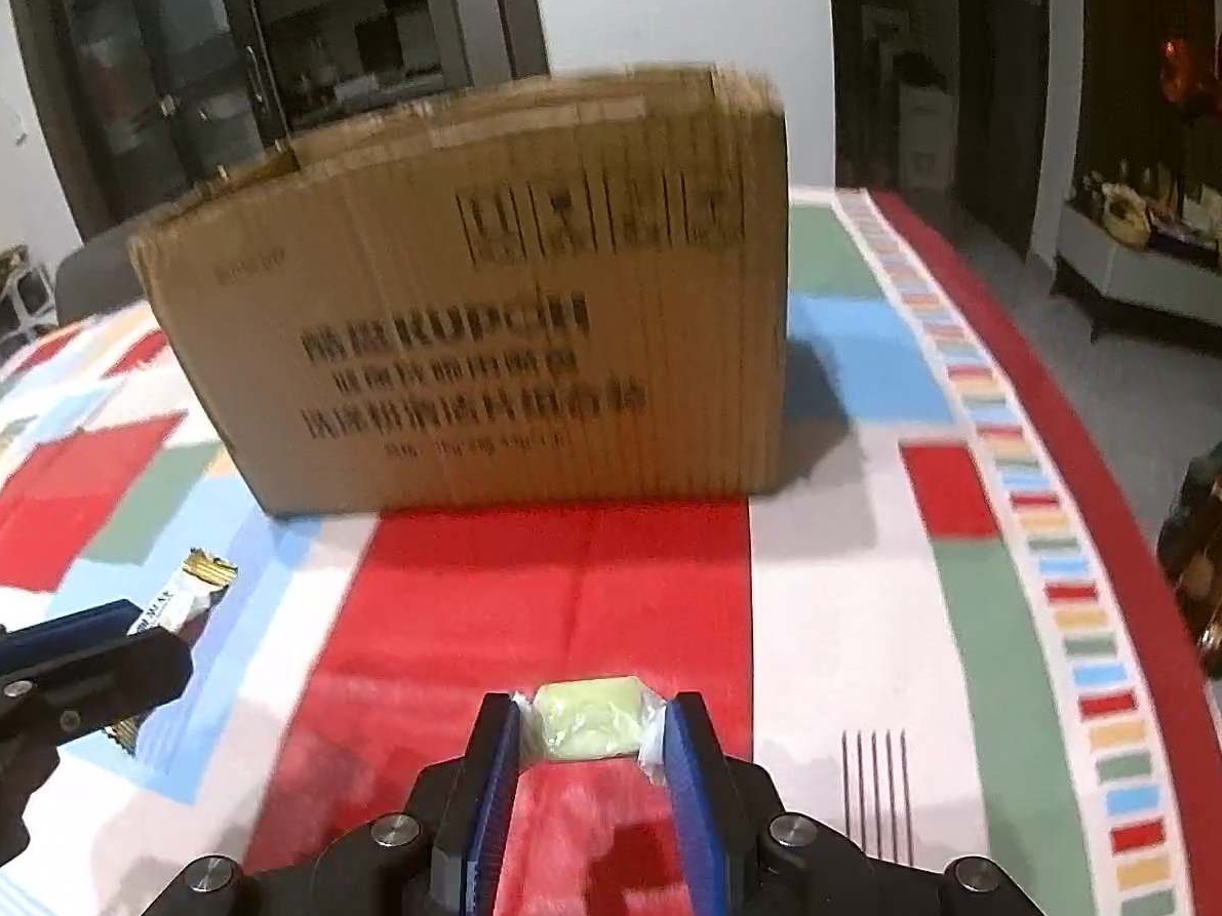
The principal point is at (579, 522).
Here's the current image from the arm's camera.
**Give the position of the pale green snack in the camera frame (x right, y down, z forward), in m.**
(-0.001, 0.035, 0.119)

